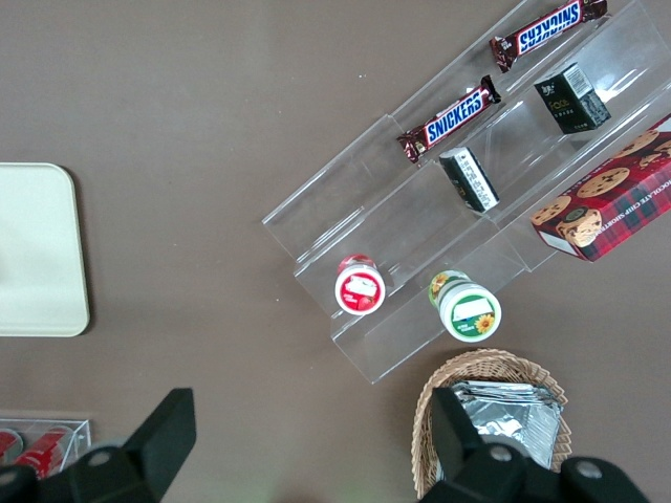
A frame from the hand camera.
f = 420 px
Measured from the camera, the spot at pixel (367, 252) is 58.8 centimetres away.
The depth of the spot at pixel (223, 410) exceeds that of the spot at pixel (476, 95) by 16.7 centimetres.
Measured from the camera, the spot at pixel (161, 270) is 59.8 centimetres away.
